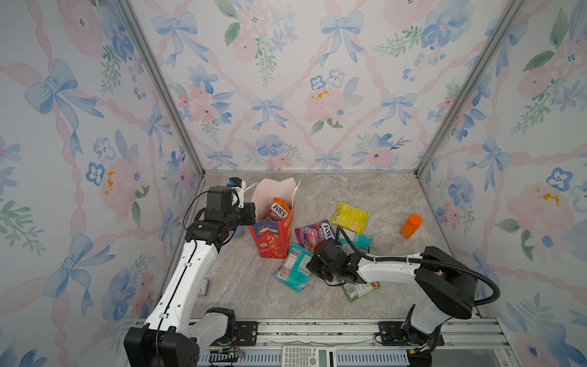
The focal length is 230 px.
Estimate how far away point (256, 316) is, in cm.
79.2
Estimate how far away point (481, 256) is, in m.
0.85
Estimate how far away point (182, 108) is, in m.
0.98
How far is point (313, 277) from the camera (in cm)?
87.2
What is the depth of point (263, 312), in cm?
80.0
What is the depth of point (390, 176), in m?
1.23
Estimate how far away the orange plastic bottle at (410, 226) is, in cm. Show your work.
Opposite edges: (403, 236), (418, 215)
Physical size: about 11.0 cm
Size in the image = sqrt((418 - 403)^2 + (236 - 215)^2) = 26 px
Depth = focal length * physical size / size in the image = 230 * 11.0 / 26 = 97.3 cm
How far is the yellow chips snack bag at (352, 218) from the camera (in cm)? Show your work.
Opposite edges: (337, 213), (366, 224)
Physical size: about 13.9 cm
Size in the image = sqrt((366 - 337)^2 + (224 - 213)^2) = 31 px
Depth = focal length * physical size / size in the image = 230 * 13.9 / 31 = 103.1 cm
